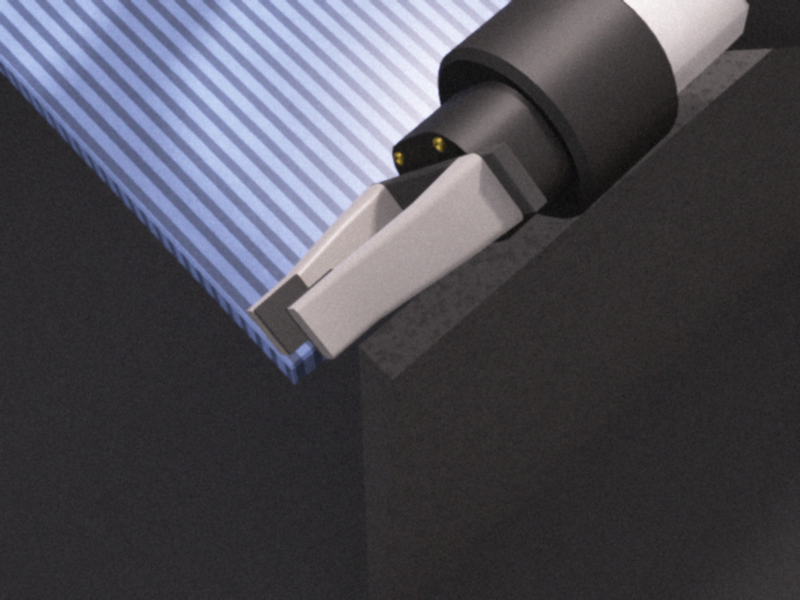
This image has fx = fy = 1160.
### farther from camera: the spot at (237,169) or the spot at (629,56)?
The spot at (237,169)

### Is the spot at (453,445) nearer the camera than the spot at (396,397) is?
No

### For this image, determine the depth of the spot at (42,365). Answer in centimetres.
132.1 centimetres

### What's the distance to the spot at (1,206) from the camera position (centimetres)?
140.0 centimetres

### Would you say the spot at (734,361) sits under 260 centimetres away from the camera?
Yes

### The spot at (453,445) to the spot at (1,206), how far (centimetres)?
90.5 centimetres

### Q: distance between the spot at (396,397) and the spot at (734,361) (centimetres)?
93.0 centimetres

